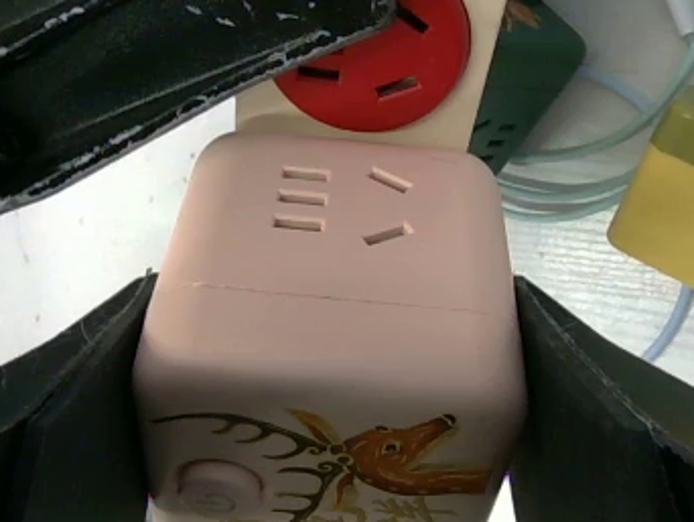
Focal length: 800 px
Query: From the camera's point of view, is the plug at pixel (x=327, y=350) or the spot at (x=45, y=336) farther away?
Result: The spot at (x=45, y=336).
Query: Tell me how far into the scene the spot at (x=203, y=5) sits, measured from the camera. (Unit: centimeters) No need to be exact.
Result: 12 centimeters.
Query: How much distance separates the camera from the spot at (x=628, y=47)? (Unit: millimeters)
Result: 236 millimeters.
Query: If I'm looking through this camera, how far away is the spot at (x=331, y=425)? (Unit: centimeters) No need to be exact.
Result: 11 centimeters.
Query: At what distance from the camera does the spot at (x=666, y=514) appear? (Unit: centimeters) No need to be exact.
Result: 7 centimeters.
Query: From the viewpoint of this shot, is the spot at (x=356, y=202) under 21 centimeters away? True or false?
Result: True.
